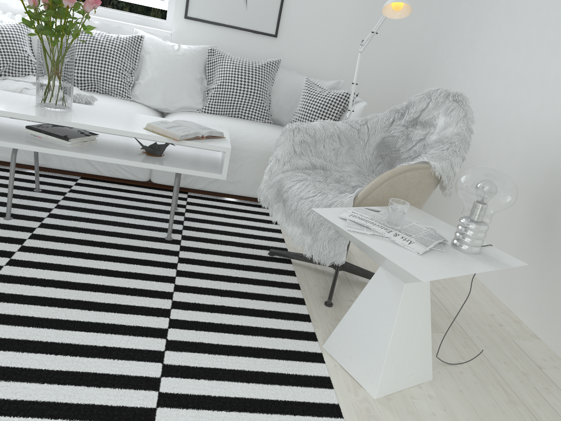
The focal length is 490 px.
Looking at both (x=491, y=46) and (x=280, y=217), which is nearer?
(x=280, y=217)

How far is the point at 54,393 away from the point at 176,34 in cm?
302

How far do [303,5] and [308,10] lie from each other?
0.05 metres

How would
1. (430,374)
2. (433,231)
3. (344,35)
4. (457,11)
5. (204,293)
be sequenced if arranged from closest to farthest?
(433,231), (430,374), (204,293), (457,11), (344,35)

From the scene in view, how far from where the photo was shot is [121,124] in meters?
2.30

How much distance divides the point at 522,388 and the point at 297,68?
2.89 m

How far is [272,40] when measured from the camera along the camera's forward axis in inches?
151

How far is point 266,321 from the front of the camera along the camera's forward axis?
74.8 inches

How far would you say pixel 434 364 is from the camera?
6.08 ft

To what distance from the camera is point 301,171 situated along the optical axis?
2276 mm

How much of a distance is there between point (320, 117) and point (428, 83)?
3.46ft

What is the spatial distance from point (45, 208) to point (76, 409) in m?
1.44

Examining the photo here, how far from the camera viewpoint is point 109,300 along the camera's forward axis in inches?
71.9

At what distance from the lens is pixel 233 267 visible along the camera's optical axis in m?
2.27

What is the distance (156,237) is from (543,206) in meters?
1.88

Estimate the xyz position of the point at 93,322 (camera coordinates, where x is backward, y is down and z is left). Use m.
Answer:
(-1.68, 0.39, 0.65)

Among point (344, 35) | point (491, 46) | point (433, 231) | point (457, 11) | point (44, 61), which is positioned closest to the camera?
point (433, 231)

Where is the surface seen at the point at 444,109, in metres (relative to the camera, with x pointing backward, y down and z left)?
(-2.31, -0.48, -0.78)

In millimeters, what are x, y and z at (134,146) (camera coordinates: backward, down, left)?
(-2511, -333, 755)

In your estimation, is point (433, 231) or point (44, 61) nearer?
point (433, 231)

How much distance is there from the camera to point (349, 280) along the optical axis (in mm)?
2390

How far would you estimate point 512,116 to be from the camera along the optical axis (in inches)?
104

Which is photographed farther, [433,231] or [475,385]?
[475,385]
